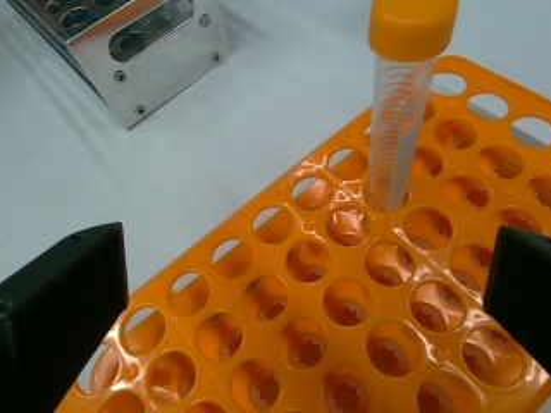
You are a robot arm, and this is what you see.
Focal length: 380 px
the point at (166, 152)/the orange rack @ (455, 293) farther from lens = point at (166, 152)
how much farther the point at (331, 78) is than the point at (427, 18) (m) = 0.175
closer: the point at (348, 365) or the point at (9, 322) = point at (9, 322)
the point at (52, 95) depth estimate (m) = 0.304
the point at (365, 43) range from camera (m) = 0.276
measured distance the orange rack @ (455, 293) to the point at (331, 78) (m) = 0.178
